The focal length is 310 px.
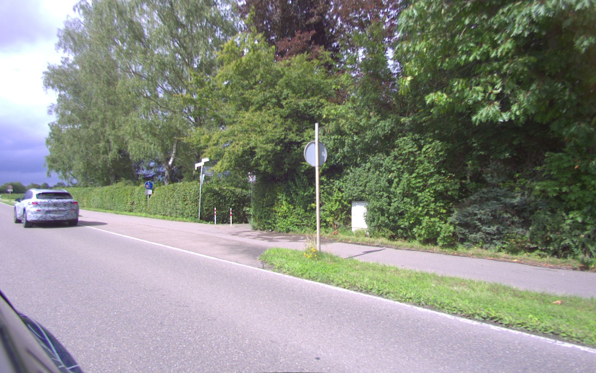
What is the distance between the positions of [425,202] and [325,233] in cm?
381

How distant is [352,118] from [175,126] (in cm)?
1529

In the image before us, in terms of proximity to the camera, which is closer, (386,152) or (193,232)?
(386,152)

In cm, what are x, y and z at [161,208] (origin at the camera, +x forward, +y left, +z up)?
(2141, 911, -155)

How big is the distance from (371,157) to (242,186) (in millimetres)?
13401

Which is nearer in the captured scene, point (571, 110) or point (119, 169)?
point (571, 110)

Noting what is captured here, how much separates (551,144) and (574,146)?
231 centimetres

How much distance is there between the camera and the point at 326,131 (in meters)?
11.5

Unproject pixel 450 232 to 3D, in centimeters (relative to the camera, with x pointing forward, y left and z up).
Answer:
(857, -436, -126)

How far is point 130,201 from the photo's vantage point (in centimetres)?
2582

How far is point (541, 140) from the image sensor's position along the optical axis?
8356 millimetres

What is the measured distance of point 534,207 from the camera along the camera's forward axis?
798cm

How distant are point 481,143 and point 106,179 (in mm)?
39536

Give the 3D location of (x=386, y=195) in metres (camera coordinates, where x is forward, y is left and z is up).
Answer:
(10.59, -3.17, -0.35)

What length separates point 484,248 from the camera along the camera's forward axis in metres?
8.65

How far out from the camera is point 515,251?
8178 millimetres

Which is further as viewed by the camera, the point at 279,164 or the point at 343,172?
the point at 279,164

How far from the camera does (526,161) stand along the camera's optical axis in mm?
8645

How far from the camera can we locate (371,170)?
418 inches

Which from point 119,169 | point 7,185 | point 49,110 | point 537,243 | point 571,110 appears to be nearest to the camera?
point 571,110

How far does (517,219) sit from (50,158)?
4997 cm

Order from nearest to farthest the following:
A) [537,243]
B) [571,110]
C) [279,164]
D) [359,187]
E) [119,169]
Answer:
1. [571,110]
2. [537,243]
3. [359,187]
4. [279,164]
5. [119,169]

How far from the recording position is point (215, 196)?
19.7m
